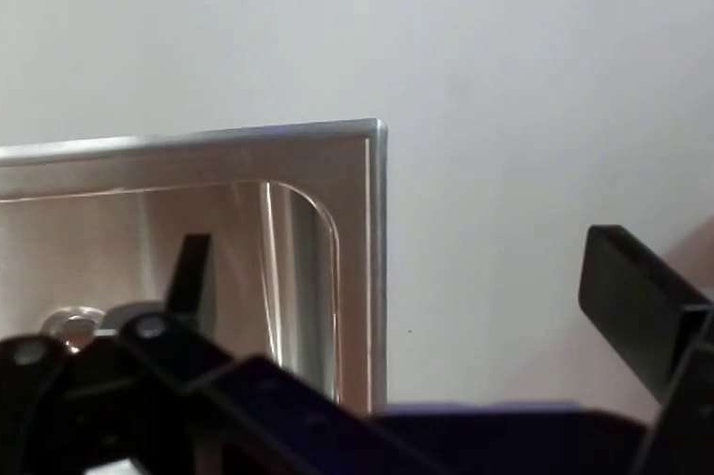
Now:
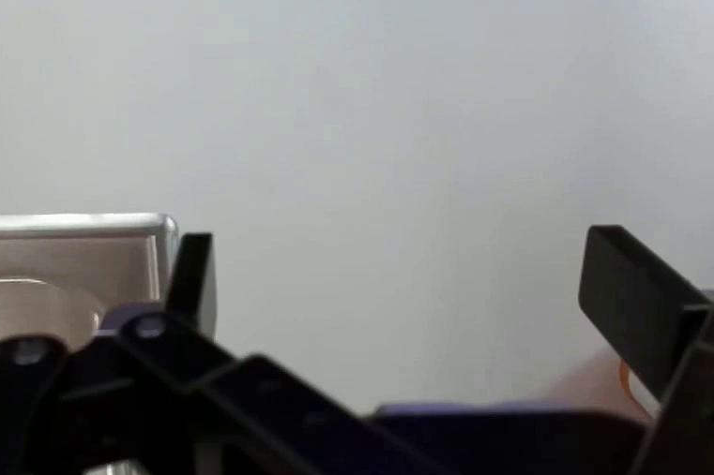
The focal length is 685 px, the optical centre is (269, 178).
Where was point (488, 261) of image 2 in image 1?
[637, 144]
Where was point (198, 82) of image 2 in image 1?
[408, 6]
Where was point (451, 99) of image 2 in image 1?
[618, 9]
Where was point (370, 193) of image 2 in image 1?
[545, 92]
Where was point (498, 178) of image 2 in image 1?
[651, 74]
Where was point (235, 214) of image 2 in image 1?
[432, 116]
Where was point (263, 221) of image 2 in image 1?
[455, 121]
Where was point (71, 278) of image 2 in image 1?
[296, 179]
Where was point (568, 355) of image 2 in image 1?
[694, 216]
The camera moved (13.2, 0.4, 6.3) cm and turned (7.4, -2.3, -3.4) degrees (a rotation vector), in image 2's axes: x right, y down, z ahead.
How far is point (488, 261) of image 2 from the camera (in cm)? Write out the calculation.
Same point in image 1: (637, 144)
Lens distortion: small
With the camera's turn undone = (637, 144) rotated by (-7.4, 2.3, 3.4) degrees = (674, 256)
Parallax in x = 674 - 488 = 186 px
Pixels from centre = 674 - 269 = 405 px
Depth = (focal length * move right - pixels from centre * move ahead) / parallax = (685 * 13.2 - 405 * 6.3) / 186 = (9042 - 2551.5) / 186 = 6490.5 / 186 = 34.9 cm
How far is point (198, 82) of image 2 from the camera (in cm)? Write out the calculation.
Same point in image 1: (408, 6)
Lens distortion: small
With the camera's turn undone = (408, 6) rotated by (-7.4, 2.3, 3.4) degrees = (441, 106)
Parallax in x = 441 - 198 = 243 px
Pixels from centre = 441 - 269 = 172 px
Depth = (focal length * move right - pixels from centre * move ahead) / parallax = (685 * 13.2 - 172 * 6.3) / 243 = (9042 - 1083.6) / 243 = 7958.4 / 243 = 32.8 cm
